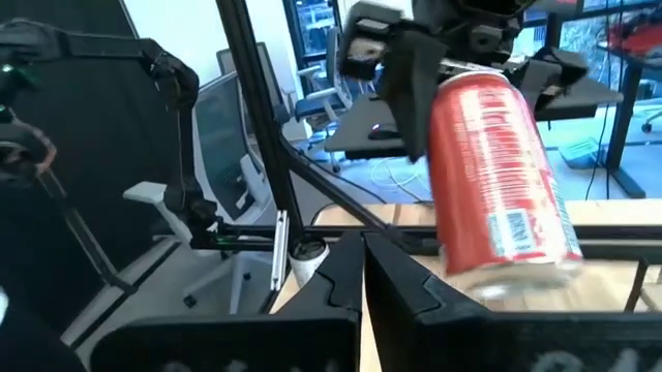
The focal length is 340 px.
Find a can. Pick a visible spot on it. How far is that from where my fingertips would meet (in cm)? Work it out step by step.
Where the fingertips would meet: at (370, 243), depth ≈ 10.9 cm
Can: at (504, 225), depth ≈ 15.2 cm
Forward = object depth - fingertip depth = 15.2 - 10.9 = 4.3 cm
Right of the fingertips ≈ 6.5 cm
Down from the fingertips ≈ -0.1 cm
Straight-line distance = √(forward² + right² + down²) = √(4.3² + 6.5² + (-0.1)²) = 7.8 cm
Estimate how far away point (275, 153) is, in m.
0.618
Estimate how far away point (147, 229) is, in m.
2.401
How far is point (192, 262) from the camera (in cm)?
221.0
